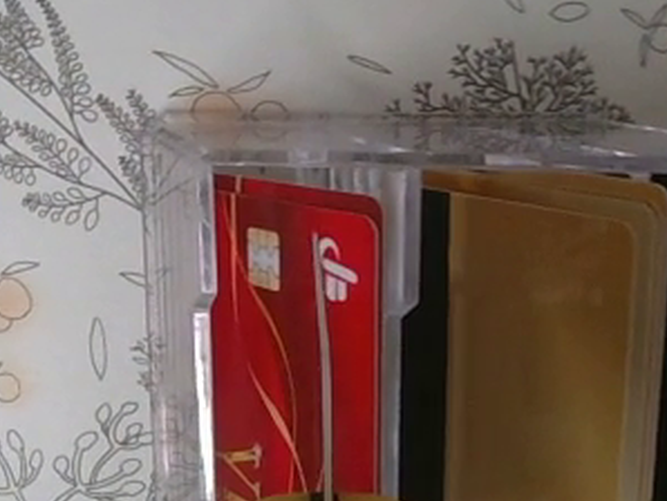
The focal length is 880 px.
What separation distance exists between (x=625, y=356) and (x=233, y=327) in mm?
73

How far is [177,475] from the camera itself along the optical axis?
19.8cm

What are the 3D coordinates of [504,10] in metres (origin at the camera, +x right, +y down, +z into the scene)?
(0.035, -0.049, 0.177)

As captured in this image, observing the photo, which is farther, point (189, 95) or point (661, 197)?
point (189, 95)

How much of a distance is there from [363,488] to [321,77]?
0.082m

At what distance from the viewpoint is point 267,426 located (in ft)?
0.545

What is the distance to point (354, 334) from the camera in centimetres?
14.7

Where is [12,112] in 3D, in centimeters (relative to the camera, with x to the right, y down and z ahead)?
(-6.7, -2.9, 18.0)

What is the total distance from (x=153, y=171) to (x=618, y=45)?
10.0 cm

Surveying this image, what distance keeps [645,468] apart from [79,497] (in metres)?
0.126

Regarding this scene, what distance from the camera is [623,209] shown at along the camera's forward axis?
0.409ft

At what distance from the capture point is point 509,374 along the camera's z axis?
14.0 centimetres

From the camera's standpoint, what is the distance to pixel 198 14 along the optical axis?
0.578 ft

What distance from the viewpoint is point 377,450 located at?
0.148m

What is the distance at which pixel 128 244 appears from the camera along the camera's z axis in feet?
0.612

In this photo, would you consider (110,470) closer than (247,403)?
No

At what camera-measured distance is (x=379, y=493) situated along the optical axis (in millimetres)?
150

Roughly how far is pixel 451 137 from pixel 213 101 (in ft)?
0.162

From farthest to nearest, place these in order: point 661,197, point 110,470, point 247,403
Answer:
point 110,470 → point 247,403 → point 661,197

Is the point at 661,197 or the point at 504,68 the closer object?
the point at 661,197

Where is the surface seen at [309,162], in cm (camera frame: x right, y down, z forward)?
(-0.4, -1.5, 15.0)

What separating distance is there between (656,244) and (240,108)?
9.1cm

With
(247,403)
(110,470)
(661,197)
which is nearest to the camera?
(661,197)
